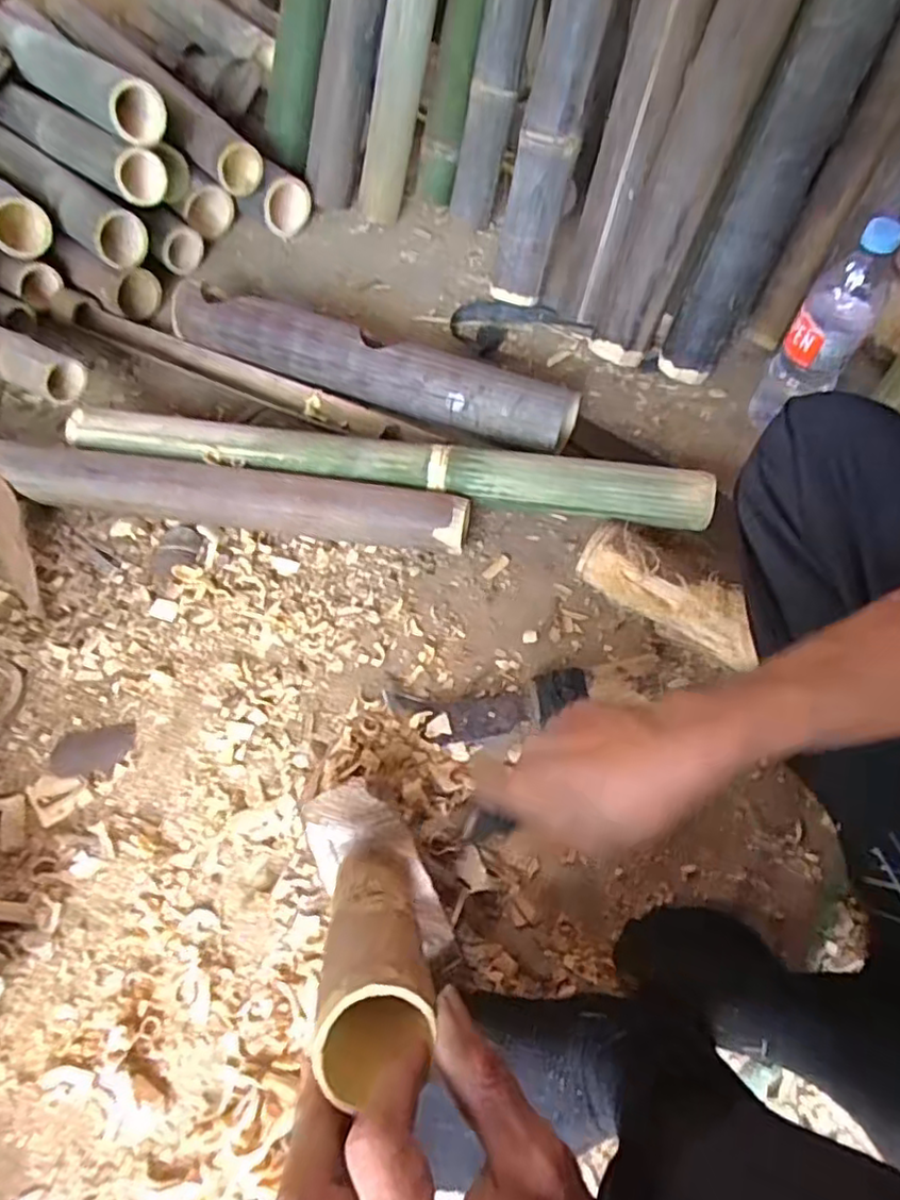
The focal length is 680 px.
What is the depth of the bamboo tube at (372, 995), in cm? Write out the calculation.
Opposite edges: (384, 847), (351, 1115)
True span ≈ 14.7 cm
Span in the image = √((384 - 351)² + (1115 - 847)²) = 270 px
Distance from the camera = focal length · true span / span in the image = 680 · 14.7 / 270 = 37.0 cm
